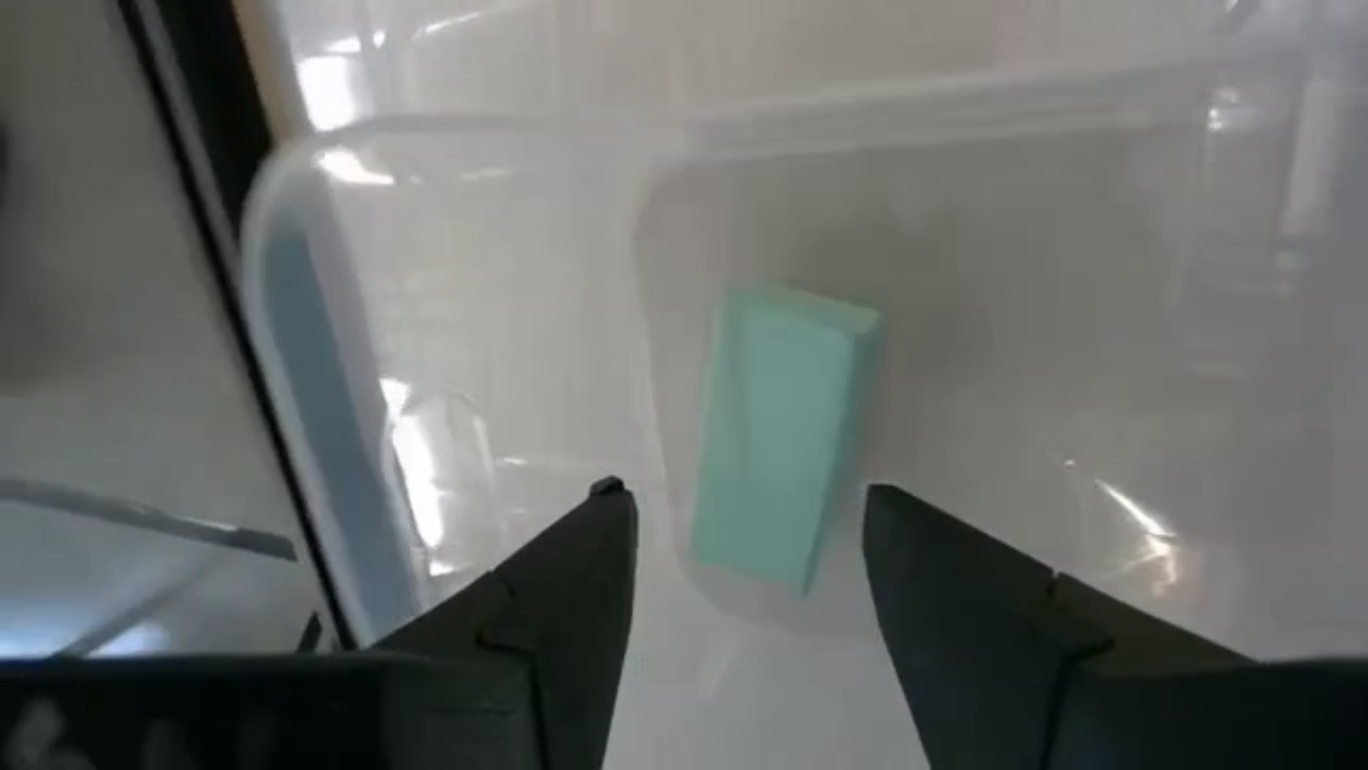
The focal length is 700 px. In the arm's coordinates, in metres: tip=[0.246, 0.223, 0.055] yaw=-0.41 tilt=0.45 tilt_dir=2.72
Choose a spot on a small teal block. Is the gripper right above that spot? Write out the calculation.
Small teal block: at (791, 366)
Where the gripper would land: (822, 427)
Gap right in the picture ≈ -0.006 m
Gap up in the picture ≈ 0.012 m
Picture right, in the arm's axes = (cos(yaw), sin(yaw)) = (cos(-0.41), sin(-0.41)) = (0.917, -0.399)
Picture up, in the arm's axes = (-sin(yaw), cos(yaw)) = (0.399, 0.917)
Move = gap right × picture right + gap up × picture up = -0.006 × (0.917, -0.399) + 0.012 × (0.399, 0.917) = (-0.001, 0.013) m
New position = tip + move = (0.246, 0.223) + (-0.001, 0.013) = (0.245, 0.236) m
Length of the move = √((-0.001)² + 0.013²) = 0.013 m
Lined up (within 0.02 m)? 0.013 < 0.02, so yes
